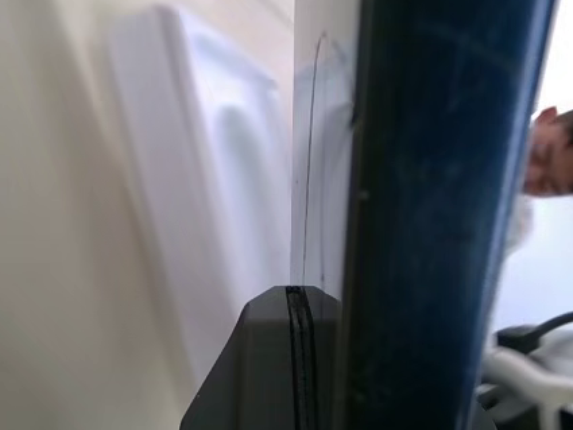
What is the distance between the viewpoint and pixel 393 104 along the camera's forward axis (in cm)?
4.3

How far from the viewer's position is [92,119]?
0.588ft

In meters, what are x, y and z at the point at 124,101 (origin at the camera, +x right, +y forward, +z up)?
(-0.060, 0.197, 0.042)

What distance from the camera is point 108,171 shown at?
0.178 meters

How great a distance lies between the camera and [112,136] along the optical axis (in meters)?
0.186

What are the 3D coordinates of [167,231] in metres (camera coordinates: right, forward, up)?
(-0.044, 0.196, -0.006)

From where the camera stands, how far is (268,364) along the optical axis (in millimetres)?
65

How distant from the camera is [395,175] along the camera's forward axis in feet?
0.145

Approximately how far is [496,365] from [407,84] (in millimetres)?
210

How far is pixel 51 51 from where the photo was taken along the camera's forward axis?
0.171 meters

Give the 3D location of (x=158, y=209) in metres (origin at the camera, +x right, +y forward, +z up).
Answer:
(-0.047, 0.195, 0.002)

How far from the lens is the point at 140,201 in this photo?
0.618 ft

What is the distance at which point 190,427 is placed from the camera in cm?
6.0

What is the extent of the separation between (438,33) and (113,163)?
0.517 feet
